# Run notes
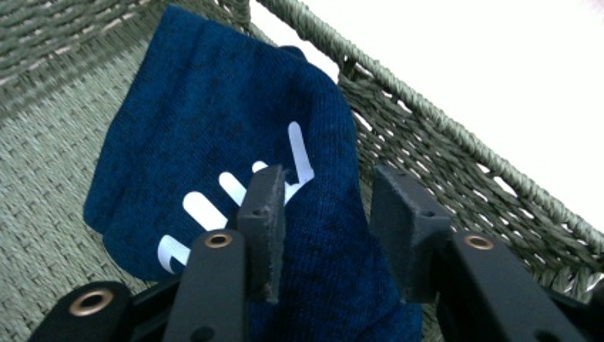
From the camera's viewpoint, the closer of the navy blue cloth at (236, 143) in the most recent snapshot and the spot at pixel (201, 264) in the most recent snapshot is the spot at pixel (201, 264) in the most recent snapshot.
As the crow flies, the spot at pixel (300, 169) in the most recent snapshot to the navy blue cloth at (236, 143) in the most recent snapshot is 5.4 cm.
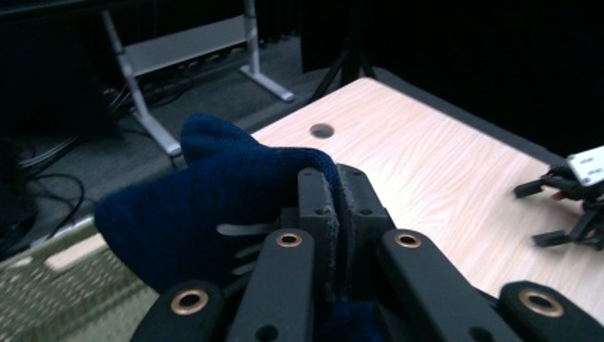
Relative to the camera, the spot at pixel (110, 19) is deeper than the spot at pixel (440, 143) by 72.8 cm.
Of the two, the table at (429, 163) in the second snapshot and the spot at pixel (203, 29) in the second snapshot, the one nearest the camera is the table at (429, 163) in the second snapshot.
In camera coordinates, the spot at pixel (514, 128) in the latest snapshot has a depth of 144.2 cm.
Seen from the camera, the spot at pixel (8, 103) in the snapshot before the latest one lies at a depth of 25.7 cm.
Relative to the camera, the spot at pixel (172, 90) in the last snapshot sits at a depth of 196.6 cm.
